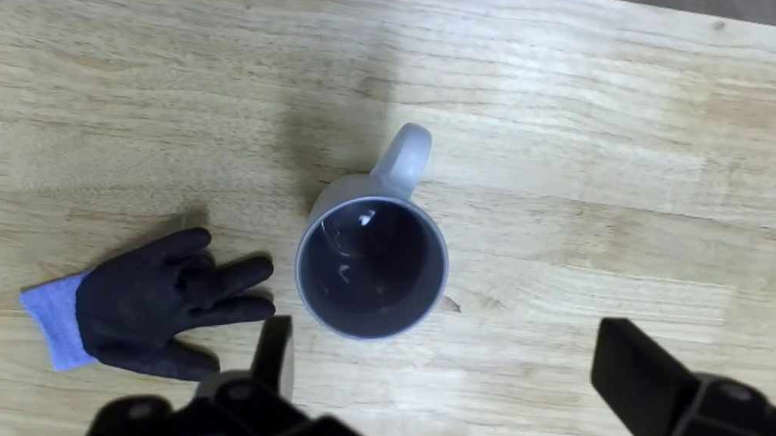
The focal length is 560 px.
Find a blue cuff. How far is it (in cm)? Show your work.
Pixel: (61, 321)
Edge pixels: (52, 281), (74, 367)
Size in pixels = √((74 - 52)² + (367 - 281)²) = 89 px
True size ≈ 7.2 cm
Depth = focal length × true size / size in pixels = 560 × 7.2 / 89 = 45.3 cm
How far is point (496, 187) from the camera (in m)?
0.425
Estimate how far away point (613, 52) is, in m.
0.397
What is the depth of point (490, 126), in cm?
41.1
